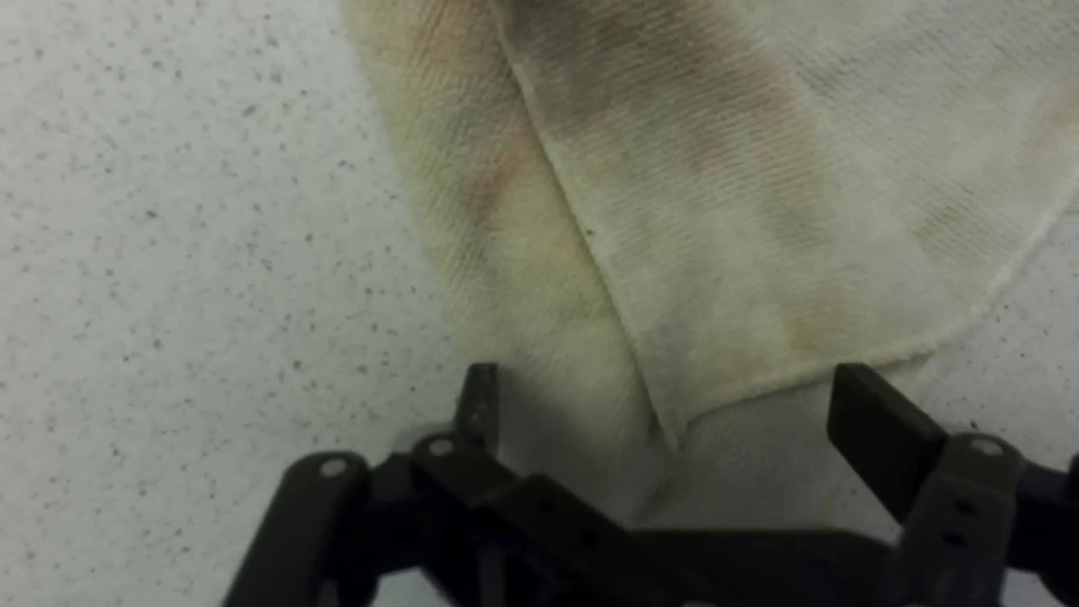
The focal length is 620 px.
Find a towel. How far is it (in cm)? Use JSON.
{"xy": [743, 188], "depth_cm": 16.7}
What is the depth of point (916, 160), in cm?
16.8
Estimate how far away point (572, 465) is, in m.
0.18
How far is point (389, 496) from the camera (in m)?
0.11
